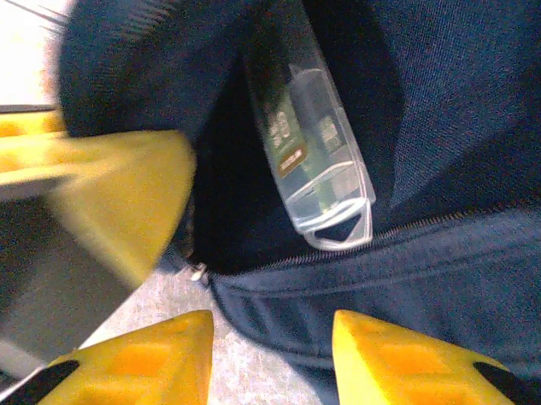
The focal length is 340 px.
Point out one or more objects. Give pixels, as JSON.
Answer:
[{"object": "clear plastic packet", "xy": [313, 143]}]

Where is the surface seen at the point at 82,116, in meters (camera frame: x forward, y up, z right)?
(0.079, 0.021, -0.045)

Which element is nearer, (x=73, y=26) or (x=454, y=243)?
(x=73, y=26)

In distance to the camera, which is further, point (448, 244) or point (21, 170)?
point (448, 244)

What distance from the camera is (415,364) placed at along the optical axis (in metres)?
0.071

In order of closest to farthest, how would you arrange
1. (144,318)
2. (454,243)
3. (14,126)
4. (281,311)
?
(14,126) → (454,243) → (281,311) → (144,318)

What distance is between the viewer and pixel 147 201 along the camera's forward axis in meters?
0.079

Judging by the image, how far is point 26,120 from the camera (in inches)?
3.47

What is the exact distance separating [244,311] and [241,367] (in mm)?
179

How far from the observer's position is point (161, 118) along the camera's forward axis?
0.322ft

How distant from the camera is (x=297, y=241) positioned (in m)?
0.154

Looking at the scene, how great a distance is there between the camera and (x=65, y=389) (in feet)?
0.185

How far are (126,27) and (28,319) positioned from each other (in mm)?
65

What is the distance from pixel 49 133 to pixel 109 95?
2.2cm

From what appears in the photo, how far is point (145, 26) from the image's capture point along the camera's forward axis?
73 millimetres

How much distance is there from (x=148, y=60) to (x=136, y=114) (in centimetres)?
1.5

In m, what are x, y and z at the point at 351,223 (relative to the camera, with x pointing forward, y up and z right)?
(0.134, -0.008, 0.033)

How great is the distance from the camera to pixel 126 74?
79 millimetres
